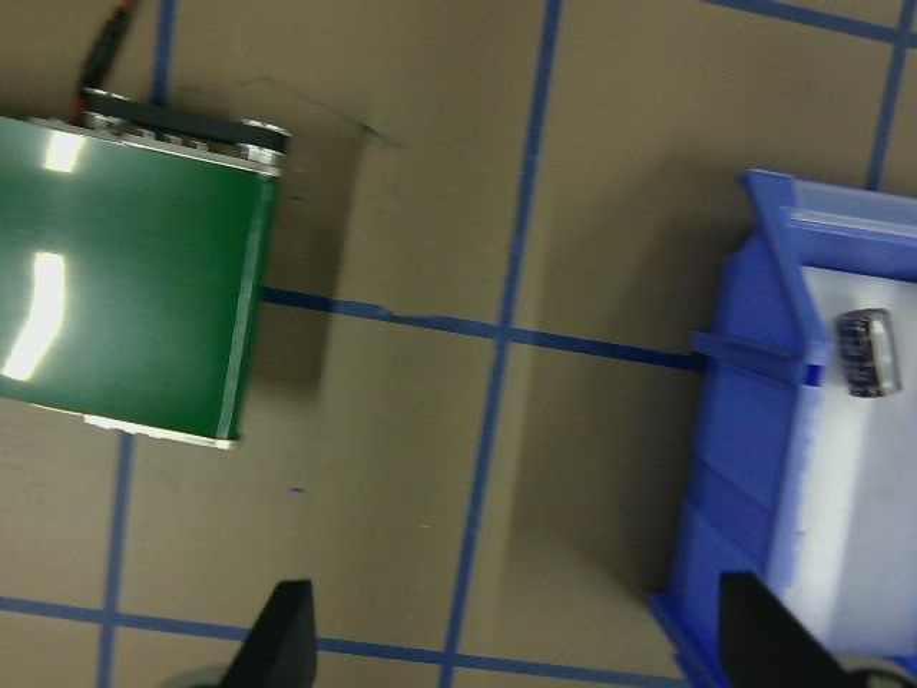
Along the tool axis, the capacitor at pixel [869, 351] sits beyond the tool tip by 11.5 in.
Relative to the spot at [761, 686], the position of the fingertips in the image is higher.
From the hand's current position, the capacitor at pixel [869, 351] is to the right.
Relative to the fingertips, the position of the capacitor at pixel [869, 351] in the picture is higher.
